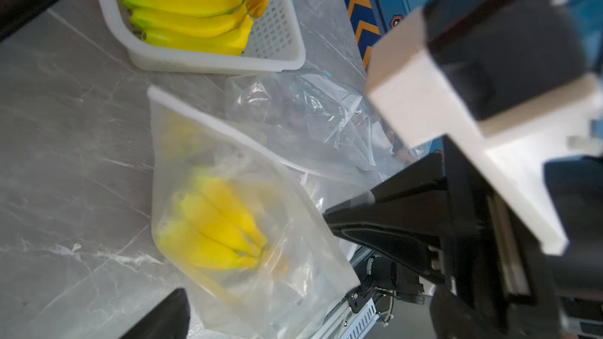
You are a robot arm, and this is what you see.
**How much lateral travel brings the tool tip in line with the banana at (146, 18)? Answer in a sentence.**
The left/right gap between the gripper fingers and the banana at (146, 18) measures 7.9 inches to the left.

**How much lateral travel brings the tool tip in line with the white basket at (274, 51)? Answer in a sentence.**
The left/right gap between the gripper fingers and the white basket measures 2.6 inches to the left.

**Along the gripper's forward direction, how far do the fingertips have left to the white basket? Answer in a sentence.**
The fingertips would come level with the white basket after a forward move of 16.3 inches.

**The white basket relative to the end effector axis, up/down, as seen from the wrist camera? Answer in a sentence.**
In the gripper's frame, the white basket sits relative to its pointing line, up or down, at 2.0 inches up.

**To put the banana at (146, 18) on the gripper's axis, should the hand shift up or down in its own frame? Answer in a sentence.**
To aim directly at the banana at (146, 18), the end effector must shift, in its own frame, up.

